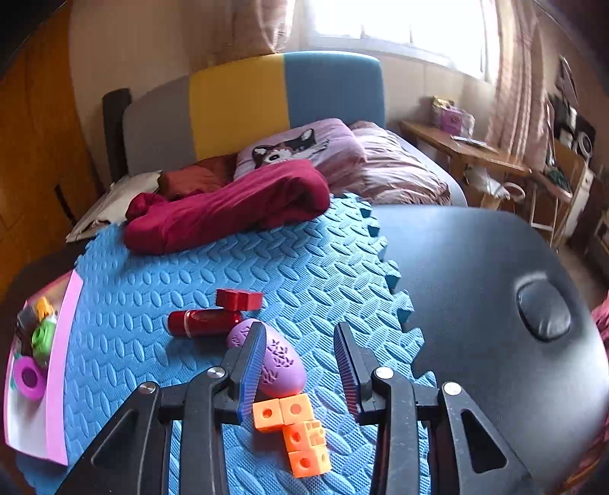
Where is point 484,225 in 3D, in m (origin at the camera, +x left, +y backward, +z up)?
(-0.339, -0.326, 0.074)

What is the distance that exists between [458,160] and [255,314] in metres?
0.803

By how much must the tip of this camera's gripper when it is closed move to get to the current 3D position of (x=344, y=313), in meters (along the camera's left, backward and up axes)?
(-0.041, -0.085, -0.008)

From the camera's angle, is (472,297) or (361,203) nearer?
(472,297)

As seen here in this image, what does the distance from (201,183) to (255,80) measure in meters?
0.460

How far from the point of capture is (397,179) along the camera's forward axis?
424 millimetres

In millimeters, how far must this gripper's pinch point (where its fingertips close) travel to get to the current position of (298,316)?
85

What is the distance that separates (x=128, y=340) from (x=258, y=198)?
22.4 centimetres

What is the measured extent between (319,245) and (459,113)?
1.153 m

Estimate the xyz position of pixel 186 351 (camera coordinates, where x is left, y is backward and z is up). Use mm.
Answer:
(105, -190, -80)

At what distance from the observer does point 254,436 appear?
0.449 feet

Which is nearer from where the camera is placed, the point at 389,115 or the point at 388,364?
the point at 388,364

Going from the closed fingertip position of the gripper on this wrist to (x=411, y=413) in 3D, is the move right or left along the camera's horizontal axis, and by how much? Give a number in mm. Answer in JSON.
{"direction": "right", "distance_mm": 33}

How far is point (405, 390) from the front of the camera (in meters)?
0.065

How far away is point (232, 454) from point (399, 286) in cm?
22.5

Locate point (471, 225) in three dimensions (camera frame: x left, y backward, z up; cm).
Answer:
(-30.2, -32.4, 7.1)

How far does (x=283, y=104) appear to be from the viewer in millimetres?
689

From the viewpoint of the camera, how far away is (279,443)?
0.133 meters

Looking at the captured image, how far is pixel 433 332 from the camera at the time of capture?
0.626 ft

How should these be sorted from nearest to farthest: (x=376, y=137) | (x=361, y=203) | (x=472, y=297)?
(x=472, y=297)
(x=361, y=203)
(x=376, y=137)

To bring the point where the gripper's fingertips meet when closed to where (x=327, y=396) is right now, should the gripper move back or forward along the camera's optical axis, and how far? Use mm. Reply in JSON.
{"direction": "forward", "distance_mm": 29}

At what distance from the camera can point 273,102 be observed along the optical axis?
68.2 cm

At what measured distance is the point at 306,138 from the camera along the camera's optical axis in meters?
0.608

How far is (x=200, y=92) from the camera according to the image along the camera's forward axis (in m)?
0.645

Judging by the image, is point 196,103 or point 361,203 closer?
point 361,203

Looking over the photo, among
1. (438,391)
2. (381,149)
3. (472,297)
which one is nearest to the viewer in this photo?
(438,391)

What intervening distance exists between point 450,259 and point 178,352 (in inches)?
13.16
